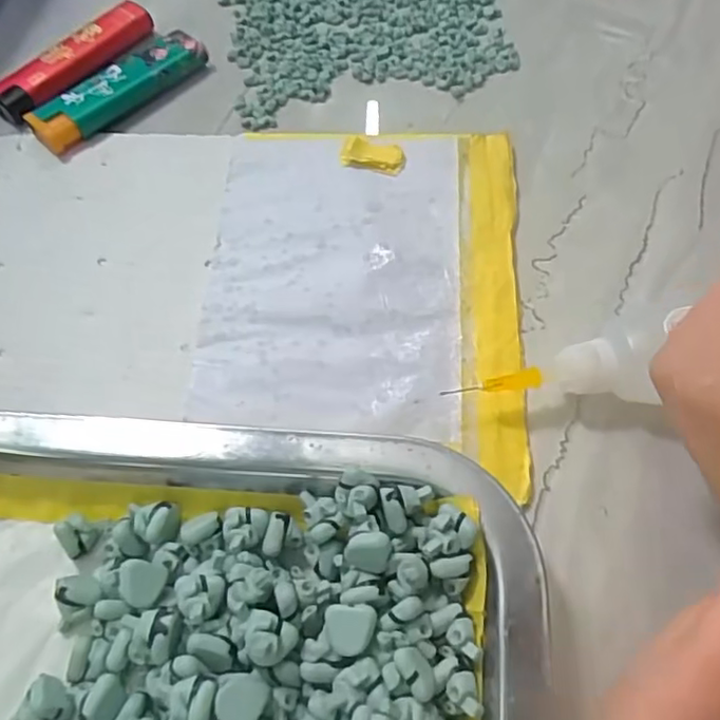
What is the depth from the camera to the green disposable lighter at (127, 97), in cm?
28.4
